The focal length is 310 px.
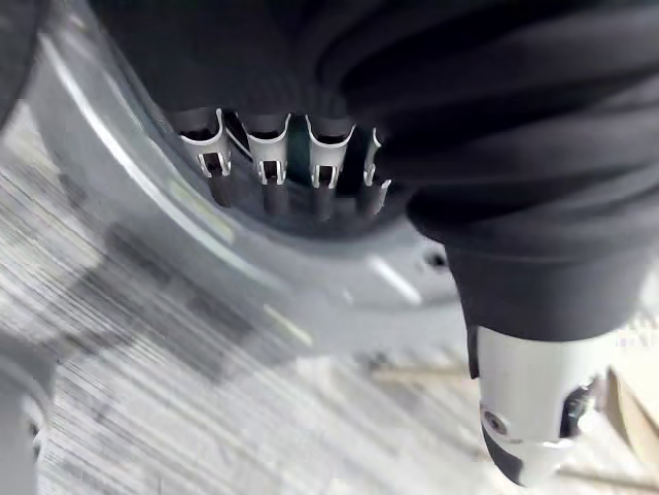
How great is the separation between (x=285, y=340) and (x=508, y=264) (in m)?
0.56

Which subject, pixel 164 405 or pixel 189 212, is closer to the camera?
pixel 189 212

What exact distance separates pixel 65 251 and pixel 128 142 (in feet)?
0.85

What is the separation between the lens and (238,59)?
0.211 ft

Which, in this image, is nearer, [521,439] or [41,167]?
[521,439]

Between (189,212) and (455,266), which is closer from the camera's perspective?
(455,266)

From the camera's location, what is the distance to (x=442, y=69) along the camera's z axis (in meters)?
0.05

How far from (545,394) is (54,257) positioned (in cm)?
61.0

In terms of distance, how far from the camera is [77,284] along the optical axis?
0.47m

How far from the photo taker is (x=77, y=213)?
490 mm

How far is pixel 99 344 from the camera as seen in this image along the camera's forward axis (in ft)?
1.50

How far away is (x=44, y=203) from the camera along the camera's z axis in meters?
0.47

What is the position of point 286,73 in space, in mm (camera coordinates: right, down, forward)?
(-11, -39, 65)

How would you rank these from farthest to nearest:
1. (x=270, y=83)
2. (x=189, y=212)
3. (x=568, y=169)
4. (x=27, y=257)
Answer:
(x=27, y=257), (x=189, y=212), (x=270, y=83), (x=568, y=169)

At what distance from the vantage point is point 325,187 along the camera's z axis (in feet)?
0.49

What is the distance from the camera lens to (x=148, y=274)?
0.51 meters

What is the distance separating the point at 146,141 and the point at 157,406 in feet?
1.25

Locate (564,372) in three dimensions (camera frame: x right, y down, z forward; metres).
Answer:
(0.056, 0.028, 0.076)

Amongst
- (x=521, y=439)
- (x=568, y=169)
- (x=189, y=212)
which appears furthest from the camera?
(x=189, y=212)

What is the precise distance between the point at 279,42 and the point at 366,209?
0.10 m

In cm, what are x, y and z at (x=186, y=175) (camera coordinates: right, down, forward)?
(-15.1, -8.2, 31.4)

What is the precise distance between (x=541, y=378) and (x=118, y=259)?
583 millimetres

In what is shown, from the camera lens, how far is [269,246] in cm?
33.3
